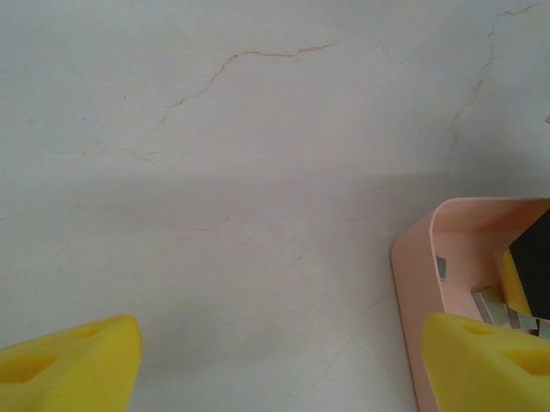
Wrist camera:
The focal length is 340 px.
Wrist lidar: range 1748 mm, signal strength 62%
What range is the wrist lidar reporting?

1748 mm

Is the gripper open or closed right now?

The gripper is open, with its two fingers far apart.

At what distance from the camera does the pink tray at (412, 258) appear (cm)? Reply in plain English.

Maybe 16.3 cm.

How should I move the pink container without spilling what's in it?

Keep it level and move slowly

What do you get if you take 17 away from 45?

Taking 17 away from 45 leaves 28.

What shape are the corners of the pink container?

Rounded

